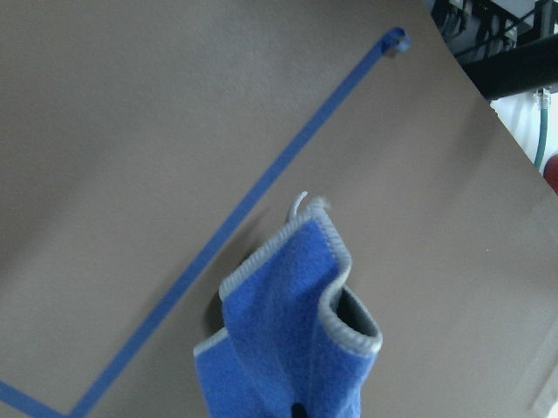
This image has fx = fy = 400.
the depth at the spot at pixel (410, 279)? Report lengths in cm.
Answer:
35.0 centimetres
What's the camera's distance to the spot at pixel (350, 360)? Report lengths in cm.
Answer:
13.8 centimetres
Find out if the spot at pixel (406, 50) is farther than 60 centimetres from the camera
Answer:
no
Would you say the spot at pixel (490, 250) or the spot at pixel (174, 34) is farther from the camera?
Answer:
the spot at pixel (490, 250)
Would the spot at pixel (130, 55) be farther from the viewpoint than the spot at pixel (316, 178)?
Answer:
no
